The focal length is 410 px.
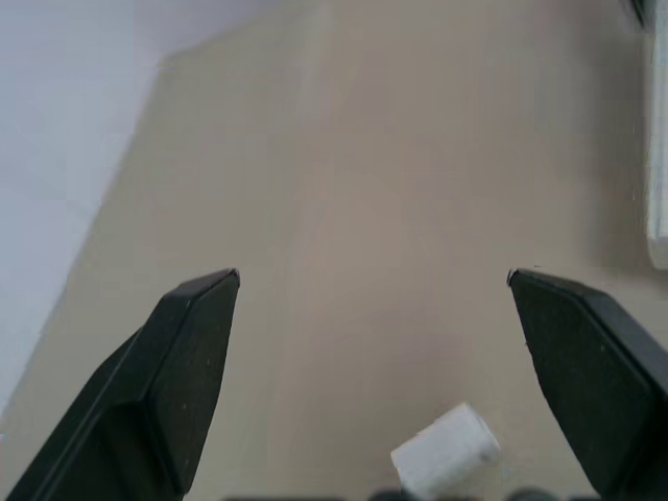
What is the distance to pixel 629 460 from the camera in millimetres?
62

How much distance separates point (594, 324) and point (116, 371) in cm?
7.7

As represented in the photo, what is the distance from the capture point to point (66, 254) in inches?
22.24

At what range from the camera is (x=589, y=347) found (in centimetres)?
7.0

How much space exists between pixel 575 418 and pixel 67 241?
0.649m

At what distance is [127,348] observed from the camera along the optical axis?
2.55 inches

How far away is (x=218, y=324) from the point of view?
0.087m

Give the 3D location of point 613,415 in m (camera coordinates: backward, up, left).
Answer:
(-0.065, -0.026, -0.045)

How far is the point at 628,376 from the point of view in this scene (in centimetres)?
6.1

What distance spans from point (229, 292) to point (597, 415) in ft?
0.247

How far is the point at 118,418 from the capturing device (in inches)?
2.25

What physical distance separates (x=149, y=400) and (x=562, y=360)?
0.241 feet

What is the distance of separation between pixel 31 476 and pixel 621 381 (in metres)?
0.085

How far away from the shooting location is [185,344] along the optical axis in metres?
0.068

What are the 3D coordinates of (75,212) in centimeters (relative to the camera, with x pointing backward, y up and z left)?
(-58.6, 5.9, 37.3)

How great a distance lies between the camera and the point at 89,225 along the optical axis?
0.601 metres

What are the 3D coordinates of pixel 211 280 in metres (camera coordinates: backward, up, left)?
(-0.087, -0.006, 0.026)

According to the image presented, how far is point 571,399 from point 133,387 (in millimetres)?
76
